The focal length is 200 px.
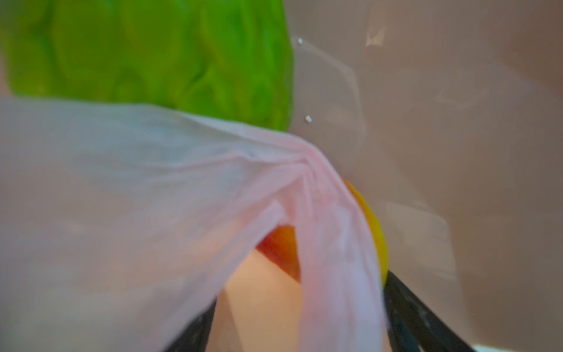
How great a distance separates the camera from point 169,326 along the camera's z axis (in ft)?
0.212

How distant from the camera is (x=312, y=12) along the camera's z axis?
0.251 feet

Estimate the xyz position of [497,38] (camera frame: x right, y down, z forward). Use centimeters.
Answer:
(6.8, -4.3, 6.7)

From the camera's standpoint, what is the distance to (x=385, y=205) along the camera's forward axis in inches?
4.24

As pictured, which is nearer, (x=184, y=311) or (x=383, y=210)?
(x=184, y=311)

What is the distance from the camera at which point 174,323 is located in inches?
2.63

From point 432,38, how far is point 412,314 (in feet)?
0.308

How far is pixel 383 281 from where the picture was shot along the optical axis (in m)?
0.084

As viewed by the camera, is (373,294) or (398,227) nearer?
(373,294)

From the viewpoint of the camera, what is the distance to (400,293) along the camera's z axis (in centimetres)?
7.7

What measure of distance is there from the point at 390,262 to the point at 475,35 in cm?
9.7

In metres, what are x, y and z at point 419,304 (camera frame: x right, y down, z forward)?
(0.043, 0.045, 0.070)

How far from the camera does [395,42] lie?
0.077 metres

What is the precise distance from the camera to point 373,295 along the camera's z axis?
80 millimetres

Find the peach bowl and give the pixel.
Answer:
(269, 305)

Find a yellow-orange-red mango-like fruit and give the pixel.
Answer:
(281,246)
